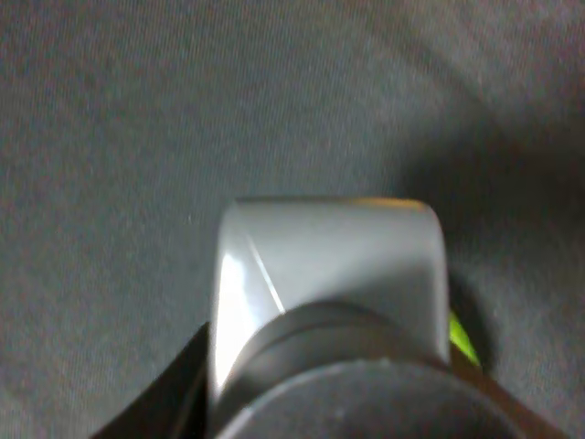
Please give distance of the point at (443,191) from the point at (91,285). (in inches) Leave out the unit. 7.9
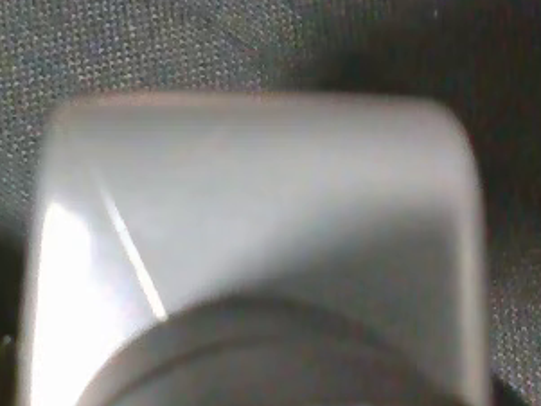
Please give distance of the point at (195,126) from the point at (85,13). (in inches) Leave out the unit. 6.7
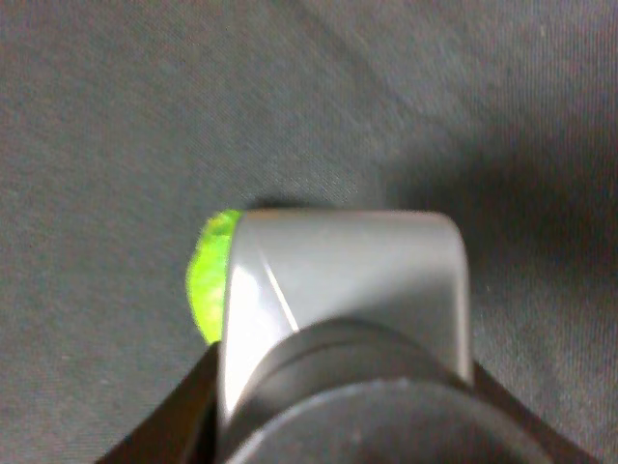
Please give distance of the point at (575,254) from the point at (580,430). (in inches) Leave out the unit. 3.3
